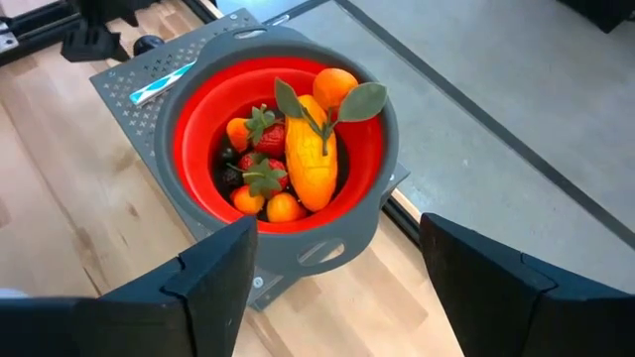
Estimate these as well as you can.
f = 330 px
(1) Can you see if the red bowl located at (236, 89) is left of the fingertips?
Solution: yes
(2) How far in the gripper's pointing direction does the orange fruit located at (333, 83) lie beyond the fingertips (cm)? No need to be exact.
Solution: Roughly 20 cm.
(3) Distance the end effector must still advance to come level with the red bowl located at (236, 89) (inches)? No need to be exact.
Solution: Approximately 9 in.
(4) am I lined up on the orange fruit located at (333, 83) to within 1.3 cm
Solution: no
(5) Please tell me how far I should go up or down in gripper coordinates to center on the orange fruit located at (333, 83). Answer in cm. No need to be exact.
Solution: Up 3 cm.
